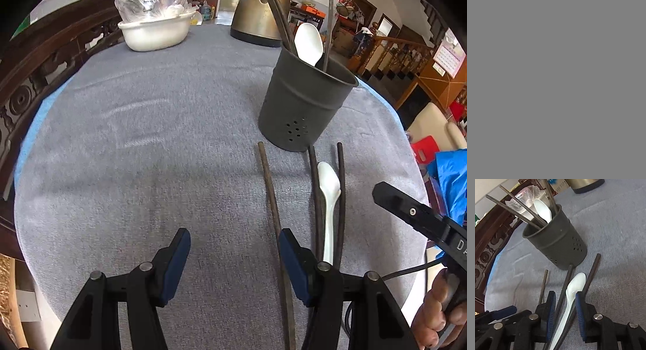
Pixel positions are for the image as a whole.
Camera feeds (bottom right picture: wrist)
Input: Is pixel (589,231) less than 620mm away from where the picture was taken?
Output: yep
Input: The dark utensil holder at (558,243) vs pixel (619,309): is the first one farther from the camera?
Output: yep
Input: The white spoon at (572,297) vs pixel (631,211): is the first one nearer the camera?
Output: yep
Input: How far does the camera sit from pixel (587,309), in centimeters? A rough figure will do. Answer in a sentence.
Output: In this image, the depth of pixel (587,309) is roughly 9cm.
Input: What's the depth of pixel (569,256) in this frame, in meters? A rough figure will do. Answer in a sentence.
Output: From where the picture was taken, pixel (569,256) is about 0.20m away.
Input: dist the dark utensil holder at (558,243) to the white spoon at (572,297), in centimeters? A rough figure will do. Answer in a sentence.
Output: As the crow flies, the dark utensil holder at (558,243) to the white spoon at (572,297) is 8cm.
